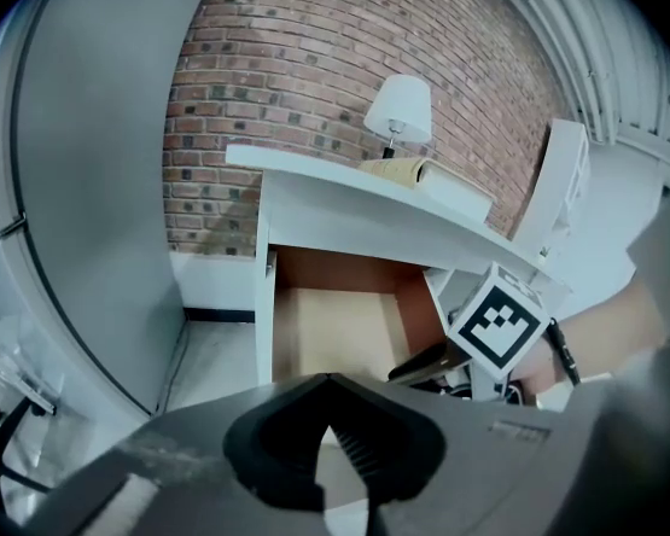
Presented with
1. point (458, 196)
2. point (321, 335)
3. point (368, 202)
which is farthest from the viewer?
point (321, 335)

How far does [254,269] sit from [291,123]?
1.968 feet

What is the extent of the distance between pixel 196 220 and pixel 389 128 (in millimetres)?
762

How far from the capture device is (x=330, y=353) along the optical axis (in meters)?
0.30

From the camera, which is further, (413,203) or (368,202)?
(368,202)

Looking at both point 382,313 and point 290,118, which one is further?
point 290,118

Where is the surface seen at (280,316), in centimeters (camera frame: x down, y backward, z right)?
(8.6, -30.4, -9.5)

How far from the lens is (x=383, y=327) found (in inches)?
14.38

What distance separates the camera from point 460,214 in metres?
0.17

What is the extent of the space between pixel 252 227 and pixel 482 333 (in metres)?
0.75

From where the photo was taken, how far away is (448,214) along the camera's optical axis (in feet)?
0.55

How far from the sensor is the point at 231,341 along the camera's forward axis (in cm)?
73.5

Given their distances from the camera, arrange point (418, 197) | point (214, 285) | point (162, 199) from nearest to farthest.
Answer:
point (418, 197)
point (162, 199)
point (214, 285)

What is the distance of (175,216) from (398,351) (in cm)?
87.1

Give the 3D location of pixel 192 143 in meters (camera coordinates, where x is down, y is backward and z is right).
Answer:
(-0.442, -0.458, -0.479)

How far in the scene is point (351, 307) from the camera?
1.199ft

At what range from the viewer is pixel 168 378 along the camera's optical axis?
0.49 meters

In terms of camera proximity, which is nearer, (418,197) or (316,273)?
(418,197)

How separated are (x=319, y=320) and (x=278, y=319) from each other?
0.247ft

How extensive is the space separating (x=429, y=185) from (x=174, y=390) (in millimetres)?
983

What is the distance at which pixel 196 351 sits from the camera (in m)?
0.63

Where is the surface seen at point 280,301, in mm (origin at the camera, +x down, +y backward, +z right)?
(61, -320, -99)

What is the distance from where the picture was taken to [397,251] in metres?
0.25
